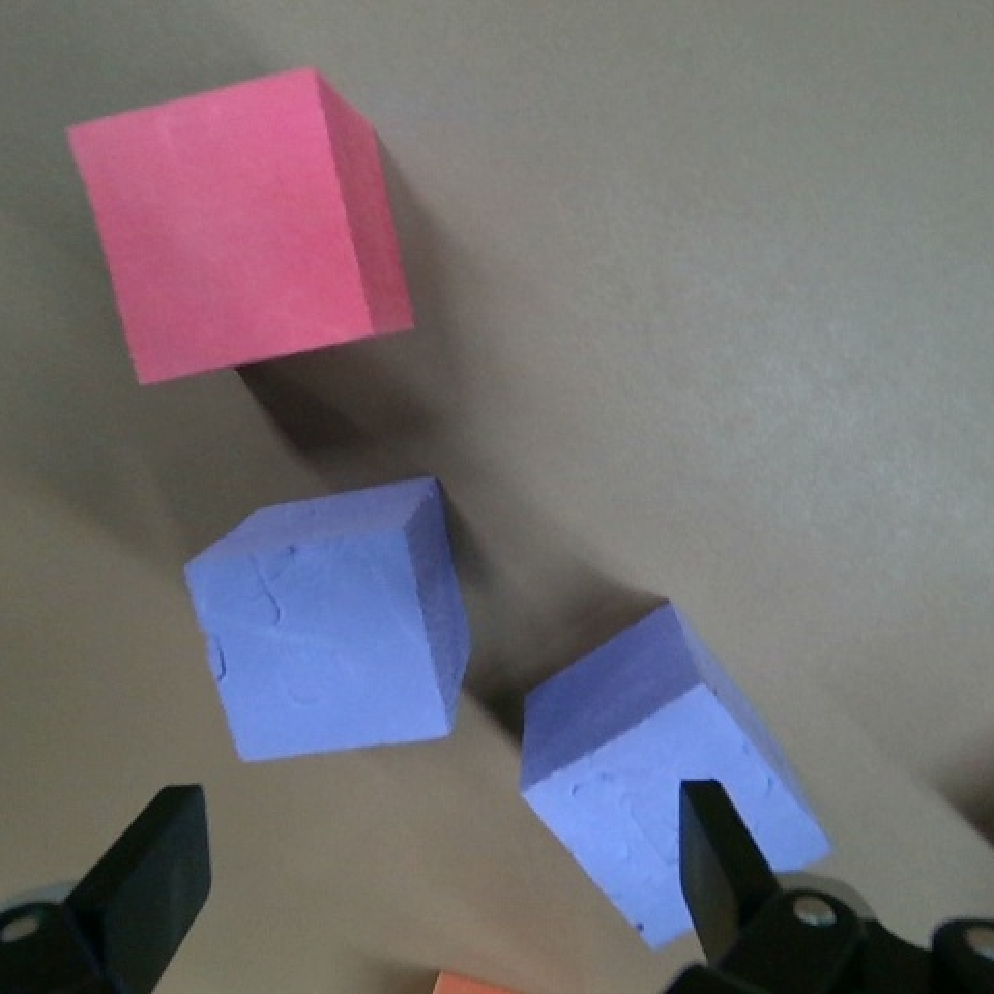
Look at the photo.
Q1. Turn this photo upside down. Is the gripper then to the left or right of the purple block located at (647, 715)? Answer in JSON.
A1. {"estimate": "right"}

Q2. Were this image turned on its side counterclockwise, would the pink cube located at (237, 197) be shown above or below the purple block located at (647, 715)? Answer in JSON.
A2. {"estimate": "below"}

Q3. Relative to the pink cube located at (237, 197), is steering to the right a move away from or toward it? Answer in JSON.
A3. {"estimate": "away from"}

